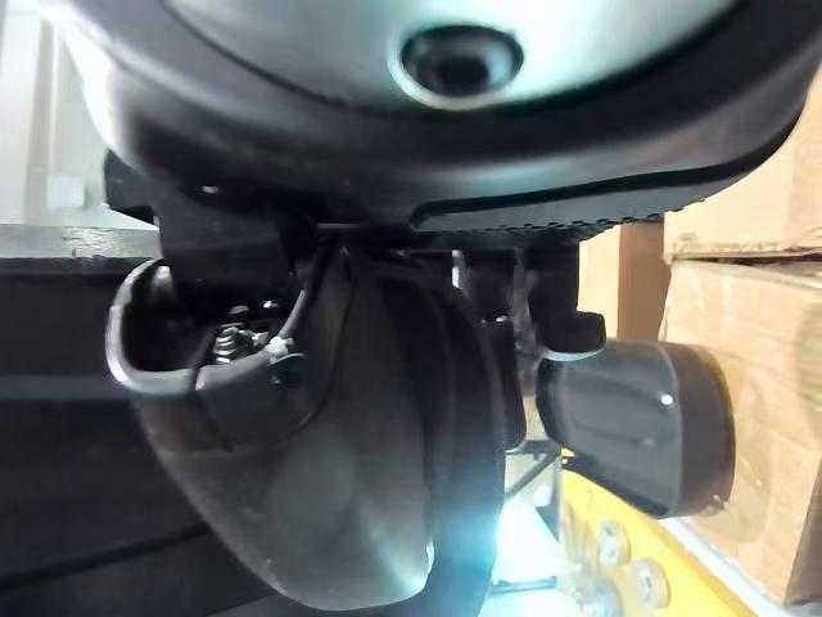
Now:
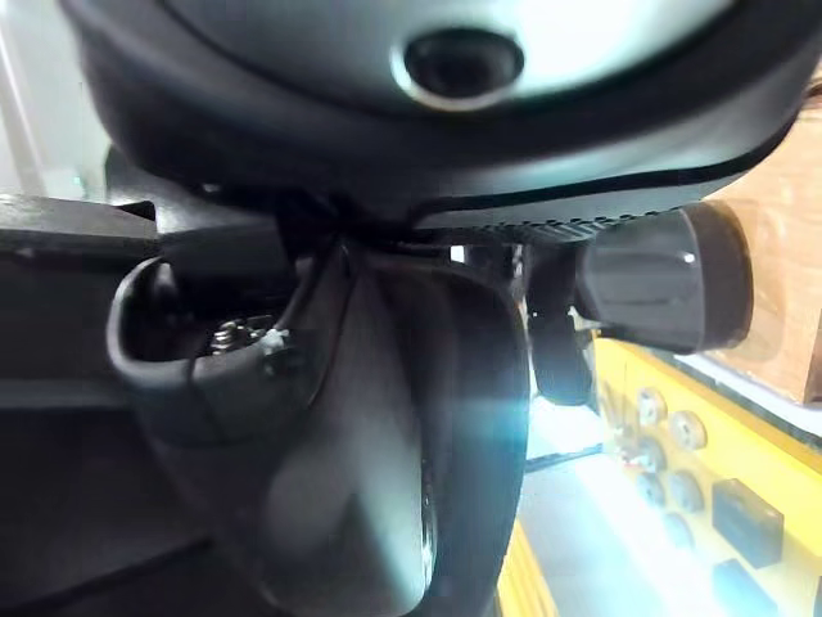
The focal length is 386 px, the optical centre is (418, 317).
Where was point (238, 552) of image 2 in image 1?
on the gripper
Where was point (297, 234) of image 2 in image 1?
on the gripper
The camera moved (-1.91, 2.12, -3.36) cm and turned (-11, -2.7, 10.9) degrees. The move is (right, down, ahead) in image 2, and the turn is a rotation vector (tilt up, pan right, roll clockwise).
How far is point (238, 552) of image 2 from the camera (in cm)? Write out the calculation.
Same point in image 1: it moves with the camera, so can't triangulate
Estimated depth: about 6.2 cm
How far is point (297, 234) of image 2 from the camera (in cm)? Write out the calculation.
Same point in image 1: it moves with the camera, so can't triangulate
Estimated depth: about 6.2 cm
